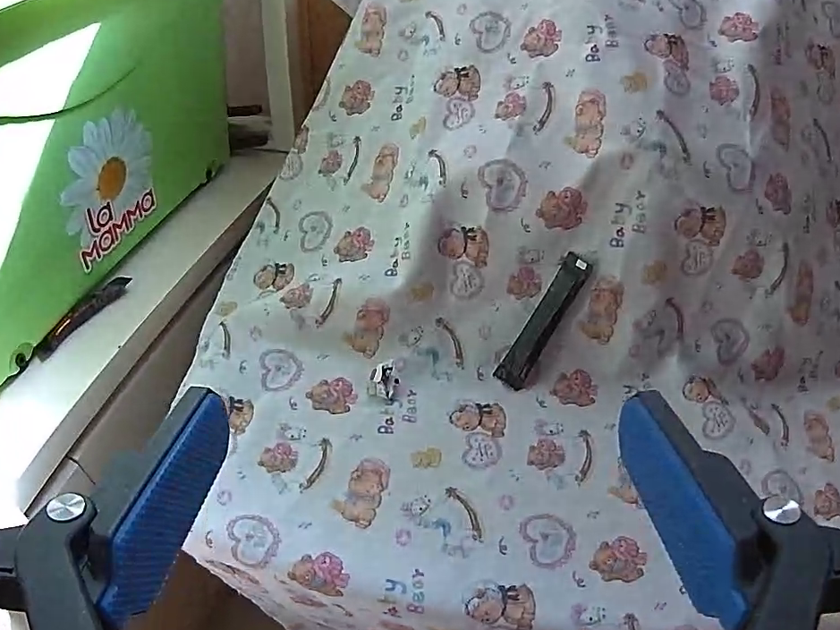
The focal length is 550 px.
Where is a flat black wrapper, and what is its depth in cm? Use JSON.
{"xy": [545, 320], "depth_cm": 36.9}
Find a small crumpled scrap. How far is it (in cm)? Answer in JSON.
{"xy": [386, 381], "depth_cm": 36.8}
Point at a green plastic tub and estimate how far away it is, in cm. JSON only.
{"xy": [4, 148], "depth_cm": 27.2}
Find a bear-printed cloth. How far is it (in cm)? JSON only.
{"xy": [603, 113], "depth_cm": 34.8}
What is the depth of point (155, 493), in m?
0.074
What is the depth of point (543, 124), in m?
0.371
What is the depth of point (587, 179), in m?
0.351
